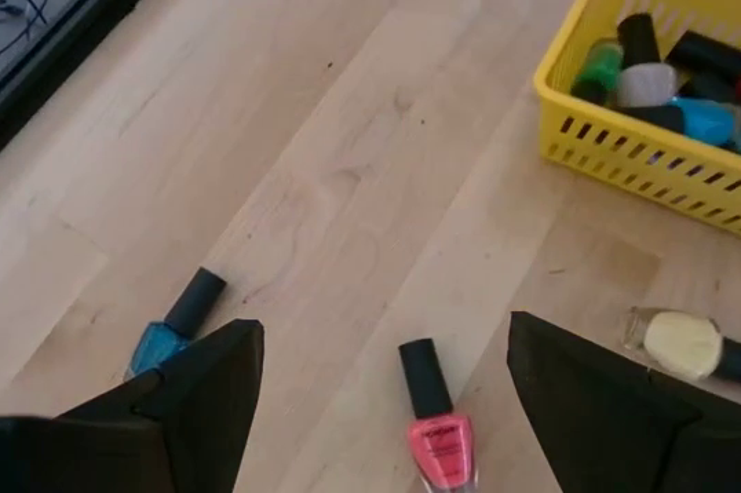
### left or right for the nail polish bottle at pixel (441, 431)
right

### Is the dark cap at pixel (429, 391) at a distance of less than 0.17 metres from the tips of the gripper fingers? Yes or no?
yes

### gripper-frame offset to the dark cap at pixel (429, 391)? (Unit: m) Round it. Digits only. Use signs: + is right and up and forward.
0.03, -0.06, 0.05

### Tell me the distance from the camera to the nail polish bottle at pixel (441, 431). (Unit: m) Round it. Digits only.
0.18

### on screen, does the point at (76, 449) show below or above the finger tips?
below

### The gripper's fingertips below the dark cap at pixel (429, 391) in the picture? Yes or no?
no

